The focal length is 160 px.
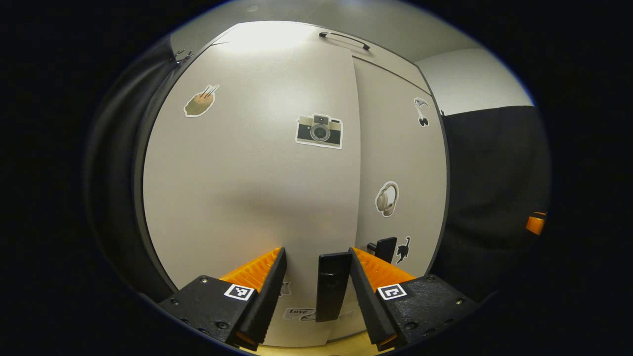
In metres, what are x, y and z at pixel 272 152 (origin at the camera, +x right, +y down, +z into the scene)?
(-0.041, -0.031, 0.141)

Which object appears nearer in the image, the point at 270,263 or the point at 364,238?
the point at 270,263

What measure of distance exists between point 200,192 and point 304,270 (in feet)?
0.45

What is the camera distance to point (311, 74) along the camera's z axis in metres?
0.15

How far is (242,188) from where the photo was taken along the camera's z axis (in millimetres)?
132

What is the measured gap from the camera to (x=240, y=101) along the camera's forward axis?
133 millimetres

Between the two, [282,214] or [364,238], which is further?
[364,238]

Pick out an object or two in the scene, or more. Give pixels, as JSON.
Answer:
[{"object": "metal handle", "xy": [344, 39]}]

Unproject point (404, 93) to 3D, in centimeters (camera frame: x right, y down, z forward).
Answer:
(17.5, -20.0, 23.4)

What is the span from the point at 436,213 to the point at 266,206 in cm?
31.2

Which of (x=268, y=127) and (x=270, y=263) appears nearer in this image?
(x=270, y=263)

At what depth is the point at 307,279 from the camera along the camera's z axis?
0.469ft

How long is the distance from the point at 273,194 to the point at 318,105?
0.12 m

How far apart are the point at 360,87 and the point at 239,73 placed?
0.18 m

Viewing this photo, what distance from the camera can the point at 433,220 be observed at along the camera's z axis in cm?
24.4

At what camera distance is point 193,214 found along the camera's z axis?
4.64 inches

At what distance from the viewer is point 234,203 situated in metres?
0.13

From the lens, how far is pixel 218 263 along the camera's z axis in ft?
0.40
